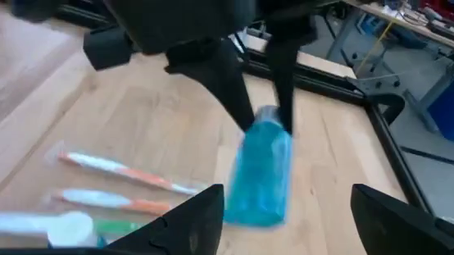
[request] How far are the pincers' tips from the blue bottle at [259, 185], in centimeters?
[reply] 3.4 centimeters
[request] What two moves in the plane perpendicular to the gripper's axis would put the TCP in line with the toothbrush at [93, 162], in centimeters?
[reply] left 18.8 centimeters, down 5.5 centimeters
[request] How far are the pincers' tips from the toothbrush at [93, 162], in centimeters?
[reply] 25.2 centimeters
